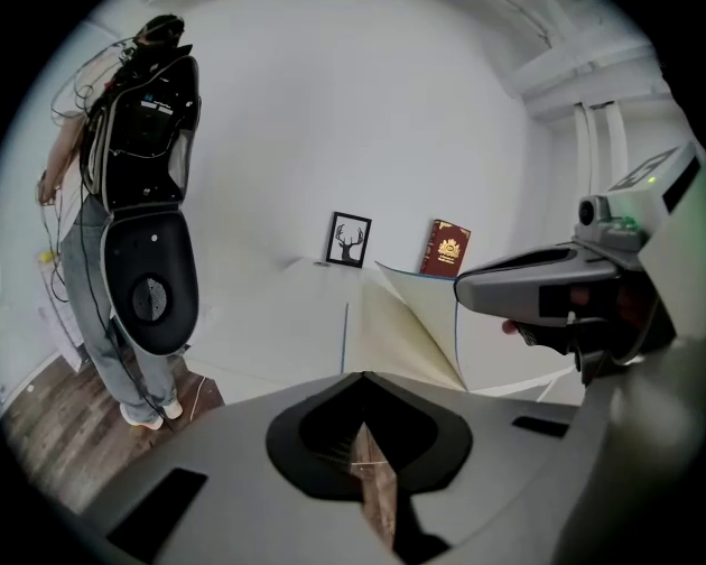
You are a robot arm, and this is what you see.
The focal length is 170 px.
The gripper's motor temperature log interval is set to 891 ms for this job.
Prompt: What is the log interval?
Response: The log interval is set to 891 ms.

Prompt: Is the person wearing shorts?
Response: No, long trousers.

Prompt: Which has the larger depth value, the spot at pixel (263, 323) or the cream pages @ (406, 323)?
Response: cream pages @ (406, 323)

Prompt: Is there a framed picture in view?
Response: Yes, a black-framed picture is in view.

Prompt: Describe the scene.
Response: A white table against a pale wall holds an open book or folder with cream pages, a black-framed picture and a dark red book with gold decoration. A person wearing a black backpack-like device with cables stands on the left, on a wood-look floor. Grey gripper parts fill the bottom and right of the view.

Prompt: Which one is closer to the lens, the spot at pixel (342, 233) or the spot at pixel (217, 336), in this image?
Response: spot at pixel (217, 336)

